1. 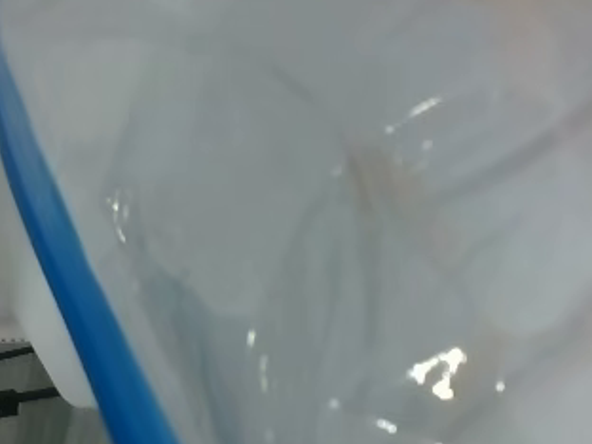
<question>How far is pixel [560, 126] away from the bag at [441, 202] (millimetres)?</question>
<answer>Roughly 41 millimeters.</answer>
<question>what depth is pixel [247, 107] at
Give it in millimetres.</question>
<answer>Roughly 409 millimeters.</answer>
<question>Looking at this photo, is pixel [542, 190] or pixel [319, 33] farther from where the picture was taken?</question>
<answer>Pixel [319, 33].</answer>
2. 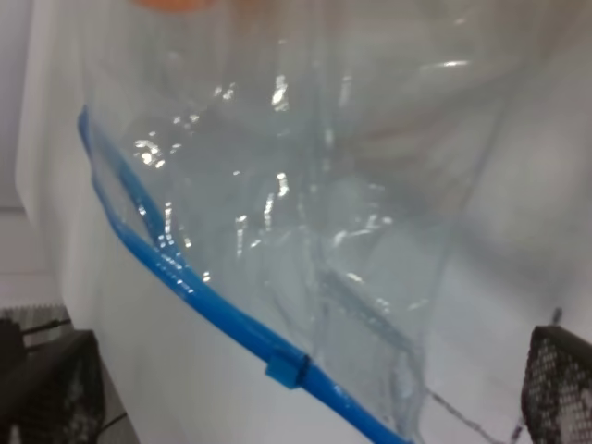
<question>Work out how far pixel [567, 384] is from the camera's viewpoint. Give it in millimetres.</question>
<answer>Roughly 103 millimeters.</answer>
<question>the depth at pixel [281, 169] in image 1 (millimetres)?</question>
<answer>Roughly 390 millimeters.</answer>
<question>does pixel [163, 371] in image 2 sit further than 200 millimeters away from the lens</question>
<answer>Yes.</answer>
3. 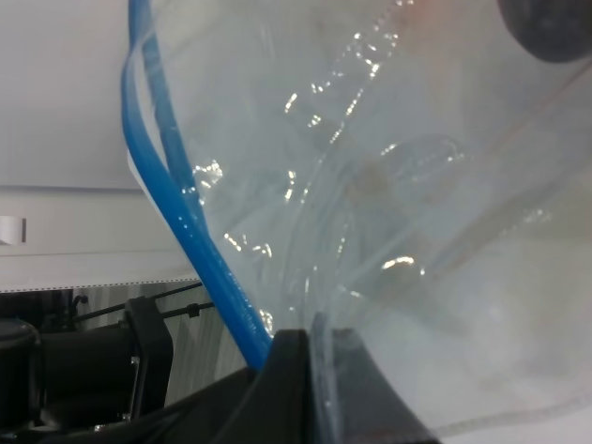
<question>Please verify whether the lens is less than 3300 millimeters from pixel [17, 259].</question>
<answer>Yes.</answer>
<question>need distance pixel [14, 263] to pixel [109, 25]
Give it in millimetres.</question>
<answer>Roughly 819 millimeters.</answer>
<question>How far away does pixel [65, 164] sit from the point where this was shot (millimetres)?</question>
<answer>Roughly 912 millimeters.</answer>
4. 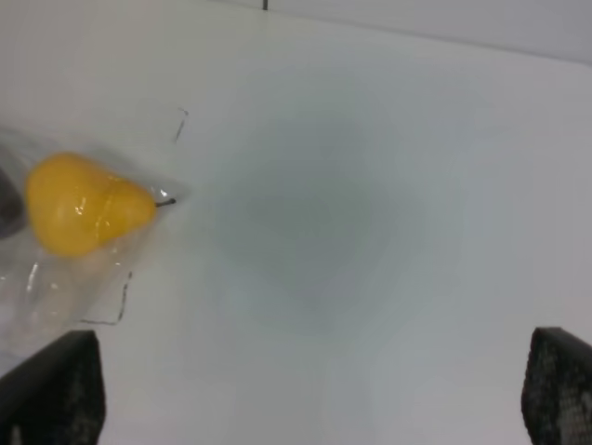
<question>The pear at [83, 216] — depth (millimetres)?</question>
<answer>Roughly 415 millimeters.</answer>
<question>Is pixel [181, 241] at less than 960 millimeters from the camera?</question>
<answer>Yes.</answer>
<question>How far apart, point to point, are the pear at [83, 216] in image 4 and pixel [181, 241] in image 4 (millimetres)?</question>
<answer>Roughly 78 millimeters.</answer>
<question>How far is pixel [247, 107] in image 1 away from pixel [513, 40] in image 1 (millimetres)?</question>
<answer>Roughly 106 millimeters.</answer>
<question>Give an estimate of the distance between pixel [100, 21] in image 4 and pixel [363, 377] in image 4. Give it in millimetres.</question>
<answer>Roughly 451 millimeters.</answer>
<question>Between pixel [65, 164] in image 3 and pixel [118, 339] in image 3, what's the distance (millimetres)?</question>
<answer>Roughly 428 millimeters.</answer>
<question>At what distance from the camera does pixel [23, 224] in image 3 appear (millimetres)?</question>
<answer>Roughly 1370 millimeters.</answer>
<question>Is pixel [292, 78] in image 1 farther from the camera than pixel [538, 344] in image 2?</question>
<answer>Yes.</answer>
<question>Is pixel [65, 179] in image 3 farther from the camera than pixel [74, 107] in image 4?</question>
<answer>Yes.</answer>
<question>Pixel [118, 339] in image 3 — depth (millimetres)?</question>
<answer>Roughly 591 millimeters.</answer>
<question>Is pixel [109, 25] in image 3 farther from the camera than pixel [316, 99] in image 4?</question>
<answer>Yes.</answer>
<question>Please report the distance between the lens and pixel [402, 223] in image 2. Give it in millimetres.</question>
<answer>Roughly 203 millimeters.</answer>
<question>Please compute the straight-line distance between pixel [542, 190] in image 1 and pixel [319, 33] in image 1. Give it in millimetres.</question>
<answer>Roughly 110 millimeters.</answer>
